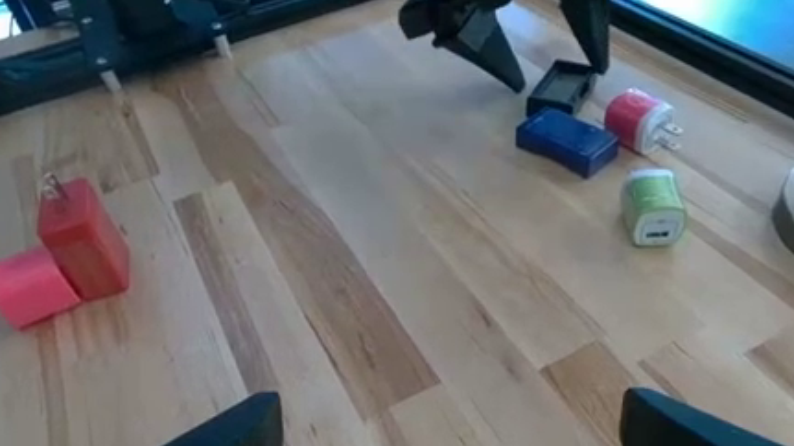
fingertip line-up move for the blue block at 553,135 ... right by 8.5 centimetres, then up by 2.3 centimetres
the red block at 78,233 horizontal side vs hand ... left
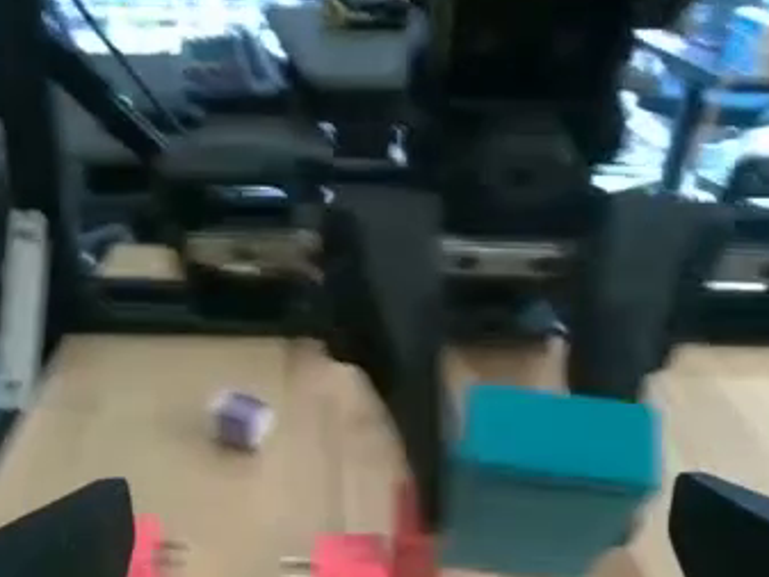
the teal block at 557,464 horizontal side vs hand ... right
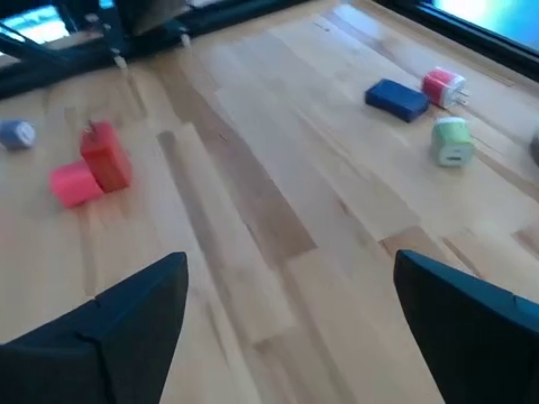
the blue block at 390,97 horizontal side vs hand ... right
